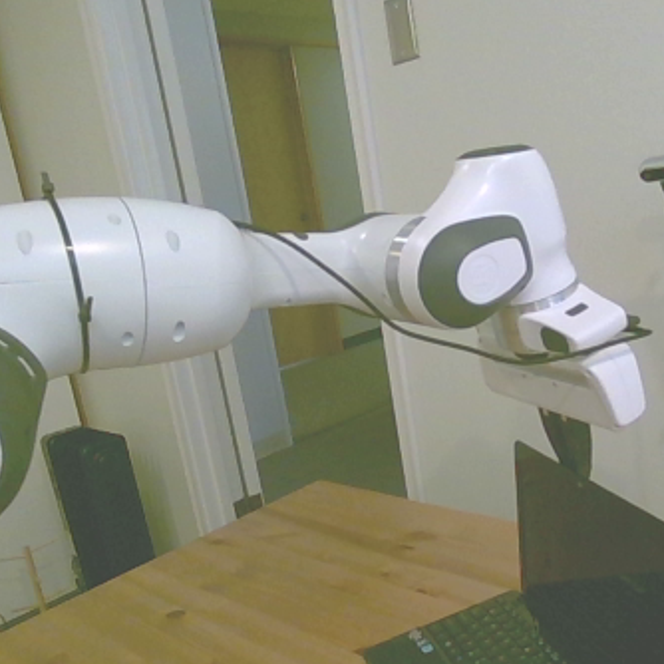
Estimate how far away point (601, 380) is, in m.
0.656
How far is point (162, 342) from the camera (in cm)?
48.0
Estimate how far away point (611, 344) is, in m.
0.669
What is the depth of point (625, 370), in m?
0.665
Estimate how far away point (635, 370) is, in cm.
67.1
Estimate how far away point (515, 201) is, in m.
0.637
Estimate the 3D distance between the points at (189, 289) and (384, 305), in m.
0.218
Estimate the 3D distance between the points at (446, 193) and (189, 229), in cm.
23.3
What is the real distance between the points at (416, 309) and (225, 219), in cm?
17.4
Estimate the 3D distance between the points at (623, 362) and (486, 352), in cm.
17.8
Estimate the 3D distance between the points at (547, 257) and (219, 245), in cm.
29.2
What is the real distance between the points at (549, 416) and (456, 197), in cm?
25.3
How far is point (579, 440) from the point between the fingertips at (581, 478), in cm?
5.7
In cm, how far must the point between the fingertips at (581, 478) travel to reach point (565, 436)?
6.0
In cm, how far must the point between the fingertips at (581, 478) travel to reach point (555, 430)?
6.3
